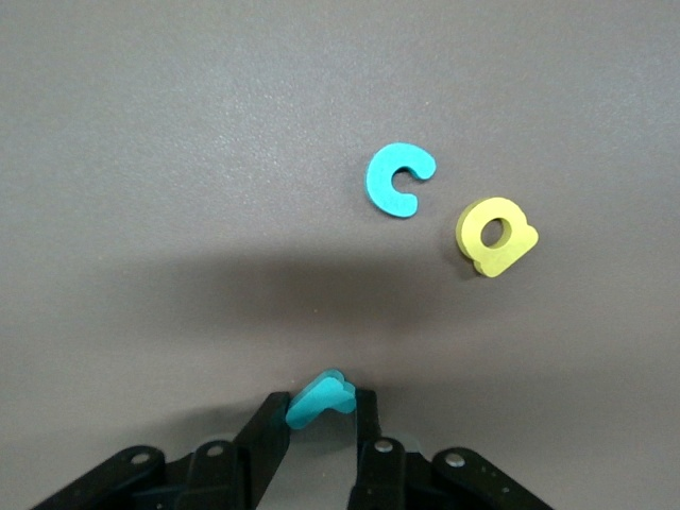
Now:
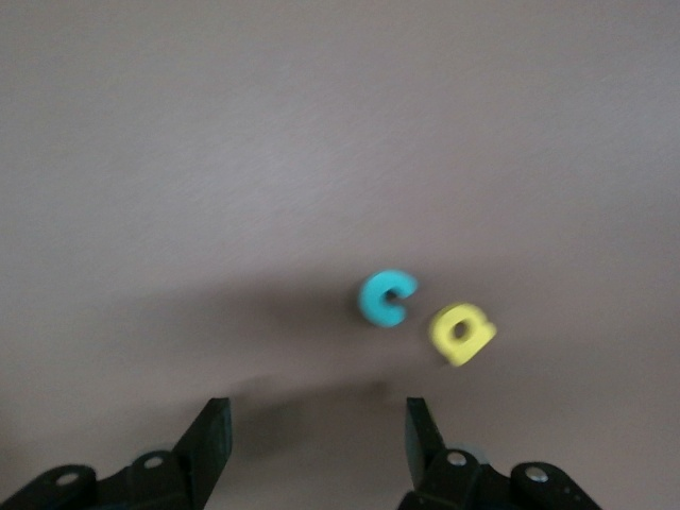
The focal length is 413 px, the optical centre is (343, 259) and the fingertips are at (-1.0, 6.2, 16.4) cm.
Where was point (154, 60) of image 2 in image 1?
out of view
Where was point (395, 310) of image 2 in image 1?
[410, 196]
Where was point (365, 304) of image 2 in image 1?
[371, 187]
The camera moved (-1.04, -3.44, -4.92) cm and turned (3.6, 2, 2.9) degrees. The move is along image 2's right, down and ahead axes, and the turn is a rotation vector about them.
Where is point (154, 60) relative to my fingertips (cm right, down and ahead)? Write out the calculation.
Match in image 1: out of view, so can't triangulate
Depth by eye ≈ 18.1 cm
Right of the camera ≈ -8.4 cm
Down from the camera ≈ -8.9 cm
From the fingertips = (right, down, depth) - fingertips = (-8.4, -8.9, 18.1) - (-1.0, 6.2, 16.4) = (-7.4, -15.1, 1.7) cm
Would the fingertips close on that exact spot? no
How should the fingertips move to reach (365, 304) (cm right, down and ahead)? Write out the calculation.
Match in image 1: (371, 187)
Lens distortion: small
With the camera's turn undone = (371, 187) rotated by (-3.6, -2, -2.9) degrees = (353, 213)
Parallax in y = 213 - 304 = -91 px
Pixels from centre = 213 - 259 = -46 px
Depth = (focal length * move down - pixels from centre * move ahead) / parallax = (413 * (-3.44) - (-46) * (-4.92)) / (-91) = (-1420.72 - 226.32) / (-91) = -1647.04 / (-91) = 18.1 cm
Right of the camera = (x - centre x) * depth / focal length = (365 - 343) * 18.1 / 413 = 1.0 cm
Down from the camera = (y - centre y) * depth / focal length = (304 - 259) * 18.1 / 413 = 2.0 cm
From the fingertips = (right, down, depth) - fingertips = (1.0, 2.0, 18.1) - (-1.0, 6.2, 16.4) = (2.0, -4.2, 1.7) cm
Would the fingertips close on that exact spot? no
